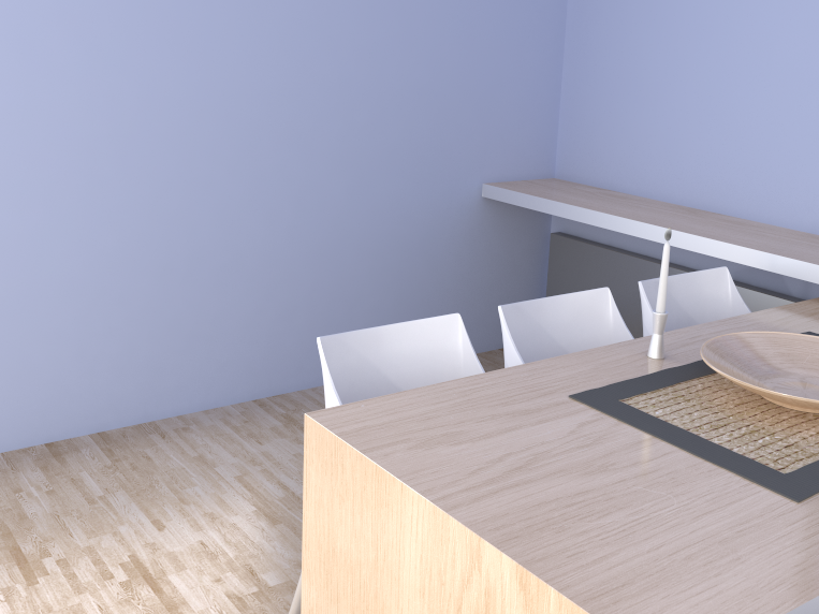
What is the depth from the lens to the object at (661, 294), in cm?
246.7
